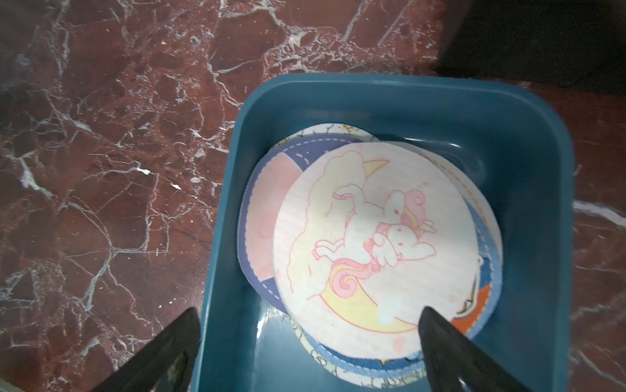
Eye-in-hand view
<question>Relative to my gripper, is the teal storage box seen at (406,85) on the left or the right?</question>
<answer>Right.</answer>
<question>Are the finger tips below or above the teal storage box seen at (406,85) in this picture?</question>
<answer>Below.</answer>
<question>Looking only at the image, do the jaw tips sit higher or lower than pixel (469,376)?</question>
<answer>Higher.</answer>
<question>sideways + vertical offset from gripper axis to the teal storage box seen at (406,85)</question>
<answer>7.5 cm right / 8.1 cm up.</answer>
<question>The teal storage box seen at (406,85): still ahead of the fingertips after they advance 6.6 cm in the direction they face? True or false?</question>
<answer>True.</answer>
